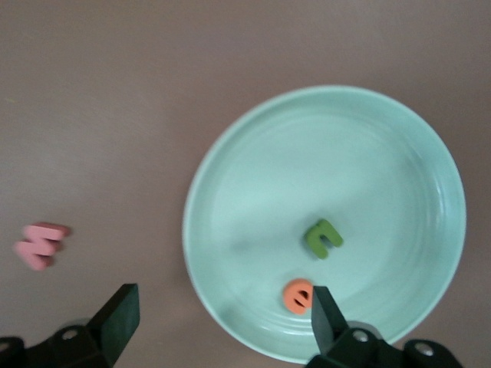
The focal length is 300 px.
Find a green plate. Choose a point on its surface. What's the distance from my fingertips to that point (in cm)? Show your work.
Where the fingertips would meet: pixel (227, 293), depth ≈ 16.4 cm
Green plate: pixel (253, 192), depth ≈ 21.7 cm
Ahead = object depth - fingertip depth = 21.7 - 16.4 = 5.3 cm
Right of the fingertips ≈ 1.5 cm
Down from the fingertips ≈ -5.5 cm
Total distance = √(ahead² + right² + down²) = √(5.3² + 1.5² + (-5.5)²) = 7.8 cm
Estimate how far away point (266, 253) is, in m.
0.226
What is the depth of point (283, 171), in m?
0.217
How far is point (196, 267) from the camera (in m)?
0.203
